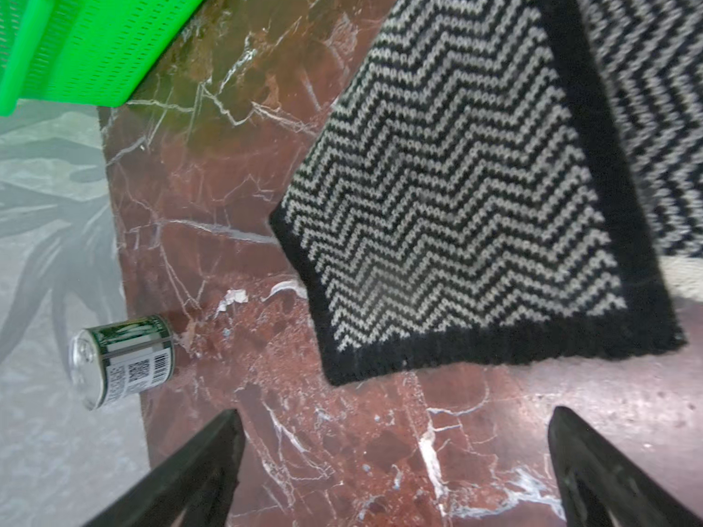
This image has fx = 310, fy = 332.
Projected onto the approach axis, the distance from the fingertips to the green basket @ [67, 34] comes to 229 millimeters.
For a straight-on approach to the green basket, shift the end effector 258 millimeters left and 119 millimeters up.
